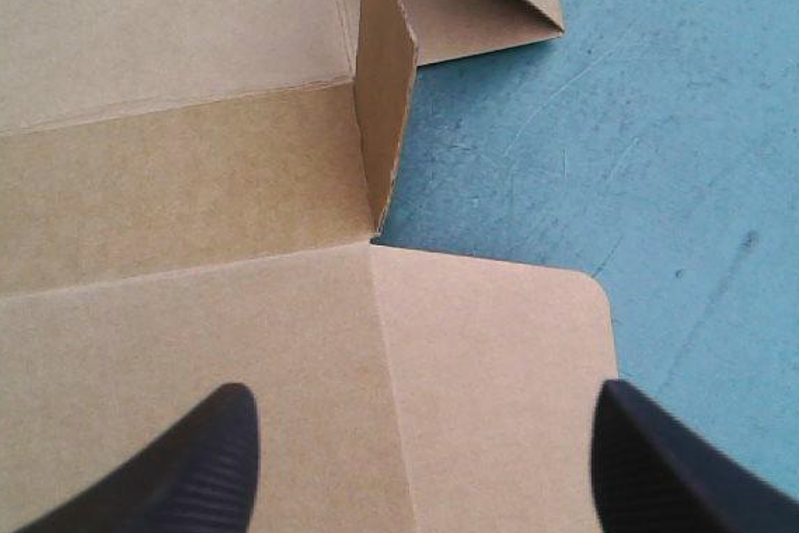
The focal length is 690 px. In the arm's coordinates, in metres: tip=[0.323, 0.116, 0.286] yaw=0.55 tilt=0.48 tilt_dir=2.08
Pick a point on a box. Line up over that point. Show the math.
Box: pixel (181, 149)
Where the gripper would land: (402, 366)
Offset right in the image ≈ -0.107 m
Offset up in the image ≈ 0.101 m
Image right, in the arm's axes = (cos(yaw), sin(yaw)) = (cos(0.55), sin(0.55)) = (0.853, 0.523)
Image up, in the arm's axes = (-sin(yaw), cos(yaw)) = (-0.523, 0.853)
Move = offset right × image right + offset up × image up = -0.107 × (0.853, 0.523) + 0.101 × (-0.523, 0.853) = (-0.144, 0.030) m
Goal = tip + move = (0.323, 0.116) + (-0.144, 0.030) = (0.179, 0.146) m
Distance to move = √((-0.144)² + 0.030²) = 0.147 m
Lined up to begin with (within 0.02 m)? 0.147 ≥ 0.02, so no
